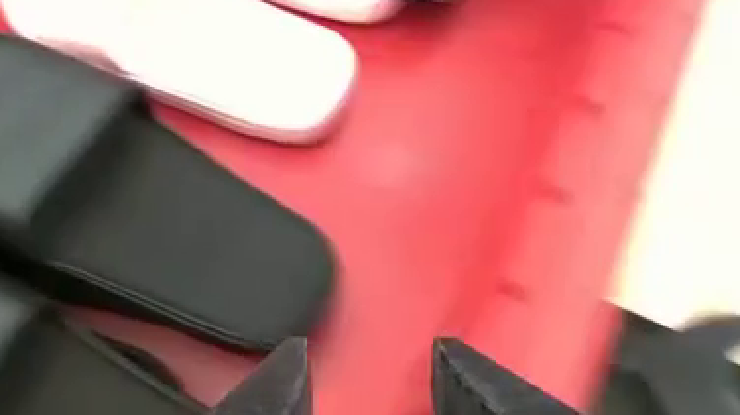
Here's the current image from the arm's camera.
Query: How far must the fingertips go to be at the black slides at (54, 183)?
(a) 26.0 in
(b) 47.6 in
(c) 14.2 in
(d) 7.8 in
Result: d
